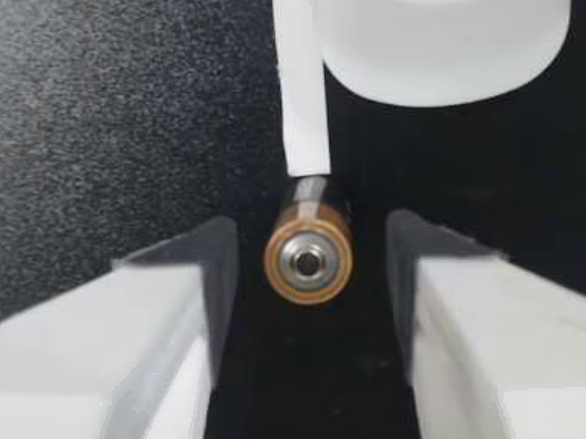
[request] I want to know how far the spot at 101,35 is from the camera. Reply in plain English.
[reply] Close to 7.7 in.
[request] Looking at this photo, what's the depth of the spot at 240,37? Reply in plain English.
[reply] The camera is 7.6 in from the spot at 240,37.
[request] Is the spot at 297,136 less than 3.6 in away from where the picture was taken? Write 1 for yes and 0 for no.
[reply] 0
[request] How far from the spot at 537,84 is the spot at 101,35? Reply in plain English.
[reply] ~3.4 in
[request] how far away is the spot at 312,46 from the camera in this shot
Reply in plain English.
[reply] Maybe 7.6 in.
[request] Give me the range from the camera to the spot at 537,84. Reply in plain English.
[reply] 7.6 in, roughly.
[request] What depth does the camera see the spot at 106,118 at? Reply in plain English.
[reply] Roughly 7.8 in.
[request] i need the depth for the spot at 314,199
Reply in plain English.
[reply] Depth: 6.8 in.
